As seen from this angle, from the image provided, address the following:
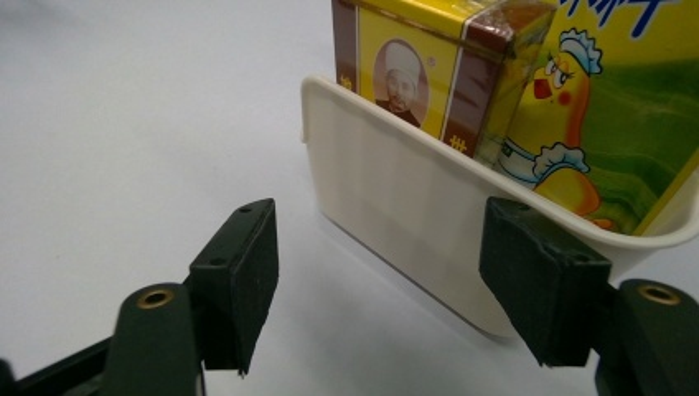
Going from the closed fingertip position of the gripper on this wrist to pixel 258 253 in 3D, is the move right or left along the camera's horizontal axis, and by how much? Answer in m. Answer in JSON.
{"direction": "left", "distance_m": 0.029}

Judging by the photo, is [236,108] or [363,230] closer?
[363,230]

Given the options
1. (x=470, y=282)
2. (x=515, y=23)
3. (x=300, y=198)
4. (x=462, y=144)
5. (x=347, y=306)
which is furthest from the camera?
(x=300, y=198)

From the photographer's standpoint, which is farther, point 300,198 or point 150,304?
point 300,198

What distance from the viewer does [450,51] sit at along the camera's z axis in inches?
3.77

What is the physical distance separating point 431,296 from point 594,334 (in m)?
0.108

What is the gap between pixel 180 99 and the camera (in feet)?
0.896

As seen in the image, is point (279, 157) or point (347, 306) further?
point (279, 157)

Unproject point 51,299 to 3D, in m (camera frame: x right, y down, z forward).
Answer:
(-0.138, 0.047, 0.165)

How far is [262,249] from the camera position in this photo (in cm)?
8.5

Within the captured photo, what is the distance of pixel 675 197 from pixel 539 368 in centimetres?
9.0

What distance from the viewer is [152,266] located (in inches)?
7.02

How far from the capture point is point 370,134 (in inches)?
4.92

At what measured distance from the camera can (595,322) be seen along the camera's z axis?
0.065 meters

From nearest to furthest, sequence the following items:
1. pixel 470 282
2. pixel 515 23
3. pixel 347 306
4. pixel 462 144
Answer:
pixel 515 23 → pixel 462 144 → pixel 470 282 → pixel 347 306

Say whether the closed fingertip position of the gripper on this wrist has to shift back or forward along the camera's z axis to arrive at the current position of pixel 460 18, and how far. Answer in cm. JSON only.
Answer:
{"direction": "back", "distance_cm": 2.3}

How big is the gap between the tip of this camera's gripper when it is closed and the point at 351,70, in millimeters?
52

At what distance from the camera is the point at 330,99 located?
0.129 metres

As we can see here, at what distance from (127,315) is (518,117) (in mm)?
128

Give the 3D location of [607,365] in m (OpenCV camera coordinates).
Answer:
(0.046, 0.030, 0.063)

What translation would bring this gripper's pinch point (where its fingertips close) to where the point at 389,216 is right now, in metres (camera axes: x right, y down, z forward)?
(0.008, 0.001, 0.037)

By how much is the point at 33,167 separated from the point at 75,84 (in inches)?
3.74

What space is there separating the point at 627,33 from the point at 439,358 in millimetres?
131

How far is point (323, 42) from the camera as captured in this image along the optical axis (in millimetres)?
345

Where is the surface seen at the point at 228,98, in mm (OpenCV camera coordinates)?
(-93, -77, 277)

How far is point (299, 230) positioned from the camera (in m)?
0.196

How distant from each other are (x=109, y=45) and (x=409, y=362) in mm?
365
